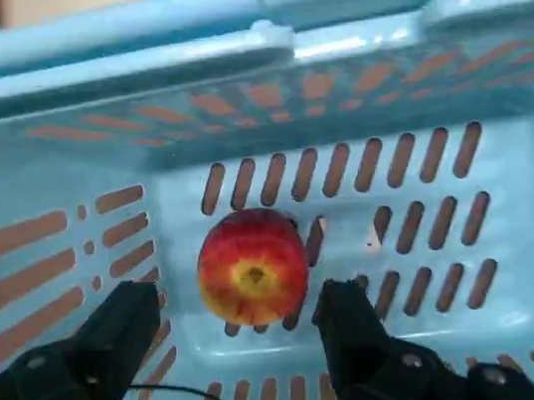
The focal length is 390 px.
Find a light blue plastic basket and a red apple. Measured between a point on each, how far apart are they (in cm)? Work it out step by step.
Light blue plastic basket: at (413, 122), depth ≈ 25.4 cm
Red apple: at (251, 263), depth ≈ 21.5 cm
Difference in the image plane ≈ 13.5 cm
Depth difference = 25.4 − 21.5 = 3.9 cm
Straight-line distance = √(difference in the image plane² + depth difference²) = √(13.5² + 3.9²) = 14.1 cm
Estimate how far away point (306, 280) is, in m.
0.226
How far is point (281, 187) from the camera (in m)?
0.267
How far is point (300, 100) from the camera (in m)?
0.168
